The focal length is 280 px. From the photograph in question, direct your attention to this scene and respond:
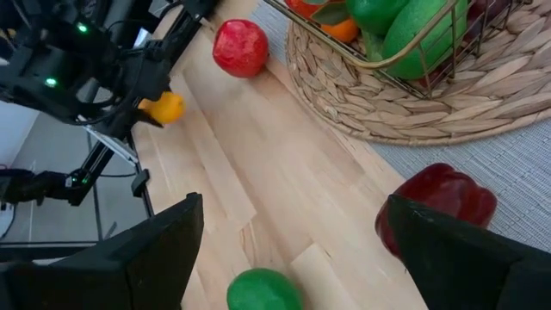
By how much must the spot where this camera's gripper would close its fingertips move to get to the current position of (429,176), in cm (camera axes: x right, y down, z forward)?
(10.9, -0.4, 10.3)

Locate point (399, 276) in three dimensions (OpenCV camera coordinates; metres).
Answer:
(0.114, 0.108, 0.251)

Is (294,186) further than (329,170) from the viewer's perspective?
Yes

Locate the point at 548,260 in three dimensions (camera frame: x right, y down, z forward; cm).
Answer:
(6.0, 2.2, 6.0)

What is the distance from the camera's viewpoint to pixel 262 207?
1.204ft

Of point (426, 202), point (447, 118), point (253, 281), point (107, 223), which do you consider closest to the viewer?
point (426, 202)

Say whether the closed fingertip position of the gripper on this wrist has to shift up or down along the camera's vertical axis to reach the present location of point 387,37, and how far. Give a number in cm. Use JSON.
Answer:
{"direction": "up", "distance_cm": 11.4}

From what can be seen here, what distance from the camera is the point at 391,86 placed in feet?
0.944

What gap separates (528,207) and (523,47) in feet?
0.426

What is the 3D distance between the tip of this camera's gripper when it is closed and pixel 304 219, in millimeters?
223

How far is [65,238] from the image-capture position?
2885 millimetres

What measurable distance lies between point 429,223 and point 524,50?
0.239 m

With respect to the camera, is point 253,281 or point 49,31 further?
point 49,31

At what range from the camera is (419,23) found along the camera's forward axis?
196 millimetres

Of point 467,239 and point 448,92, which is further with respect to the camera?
point 448,92

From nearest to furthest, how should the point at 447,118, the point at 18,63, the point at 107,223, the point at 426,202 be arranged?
1. the point at 426,202
2. the point at 447,118
3. the point at 18,63
4. the point at 107,223

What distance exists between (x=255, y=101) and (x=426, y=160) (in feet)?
0.829

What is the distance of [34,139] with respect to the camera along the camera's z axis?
4.576 metres

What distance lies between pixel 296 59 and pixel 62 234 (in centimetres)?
359.0

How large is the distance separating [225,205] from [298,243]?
136 millimetres

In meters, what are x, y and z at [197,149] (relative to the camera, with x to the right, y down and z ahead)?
(-0.131, -0.014, 0.484)

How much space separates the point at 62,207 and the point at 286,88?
147.39 inches

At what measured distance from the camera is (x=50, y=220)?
3321mm

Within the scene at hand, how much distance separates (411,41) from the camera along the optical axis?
15.7cm

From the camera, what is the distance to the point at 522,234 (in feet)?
0.684

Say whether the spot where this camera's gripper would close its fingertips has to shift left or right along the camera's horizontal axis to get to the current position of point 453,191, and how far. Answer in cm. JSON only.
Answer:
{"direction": "right", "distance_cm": 11.7}

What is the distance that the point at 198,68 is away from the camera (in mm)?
544
